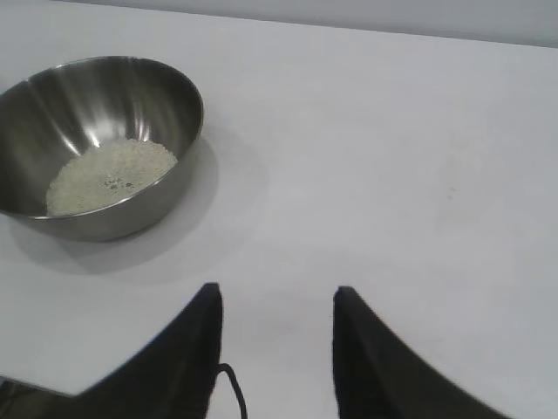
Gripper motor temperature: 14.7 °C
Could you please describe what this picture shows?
A shiny metal bowl holding pale, rice-like grains sits on a white surface at the left, with two dark gripper fingers and a thin black cable at the bottom.
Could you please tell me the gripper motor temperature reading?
The gripper motor temperature reads 14.7 °C.
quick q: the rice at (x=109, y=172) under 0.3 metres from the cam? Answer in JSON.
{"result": false}
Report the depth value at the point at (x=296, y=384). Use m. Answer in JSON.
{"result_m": 0.325}
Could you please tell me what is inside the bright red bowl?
The bowl is actually silver-grey metal rather than red, and it holds what looks like white rice grains.
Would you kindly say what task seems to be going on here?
The gripper may be about to handle the metal container or the pale grains in it, though the exact task isn't clear.
